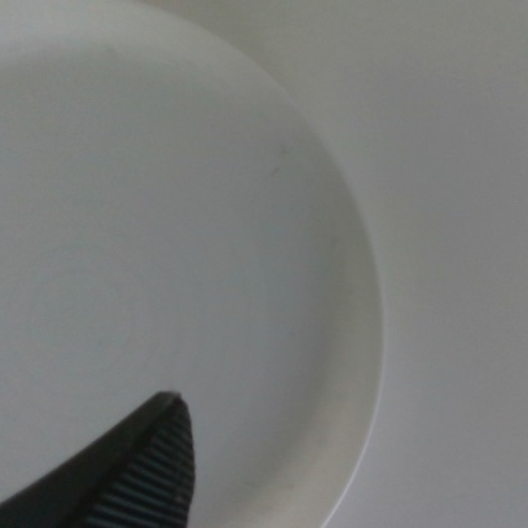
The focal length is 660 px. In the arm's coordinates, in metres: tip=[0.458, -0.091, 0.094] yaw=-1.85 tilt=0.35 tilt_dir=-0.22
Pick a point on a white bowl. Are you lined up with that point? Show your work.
White bowl: at (165, 250)
Spot straight below the gripper: (380, 370)
Error right in the picture ≈ -0.067 m
Error up in the picture ≈ 0.038 m
Picture right, in the arm's axes = (cos(yaw), sin(yaw)) = (cos(-1.85), sin(-1.85)) = (-0.276, -0.961)
Picture up, in the arm's axes = (-sin(yaw), cos(yaw)) = (0.961, -0.276)
Move = error right × picture right + error up × picture up = -0.067 × (-0.276, -0.961) + 0.038 × (0.961, -0.276) = (0.055, 0.054) m
New position = tip + move = (0.458, -0.091) + (0.055, 0.054) = (0.513, -0.037) m
Length of the move = √(0.055² + 0.054²) = 0.077 m
Lined up (within 0.02 m)? 0.077 ≥ 0.02, so no
